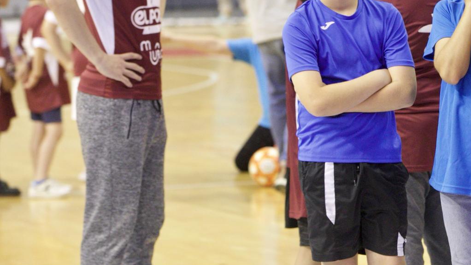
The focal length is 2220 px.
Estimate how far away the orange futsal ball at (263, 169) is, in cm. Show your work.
Edges: (266, 146), (266, 186)
Actual size ≈ 26.9 cm
Size in pixels = 186 − 146 = 40 px
Distance from the camera = focal length × actual size / size in pixels = 2220 × 26.9 / 40 = 1493.0 cm
